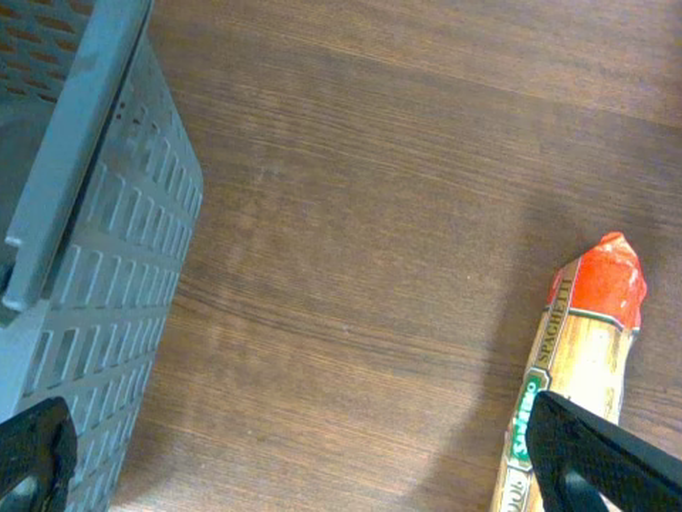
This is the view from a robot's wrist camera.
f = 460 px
Using depth, how far is pixel x=605, y=185 from pixel x=458, y=124?
a: 45cm
b: 8cm
c: 14cm
d: 26cm
c
I'd like the distance from the camera to pixel x=647, y=63.
a: 30cm
b: 45cm
b
Pixel x=458, y=124 closer than 20cm to the lens?
a: Yes
b: No
b
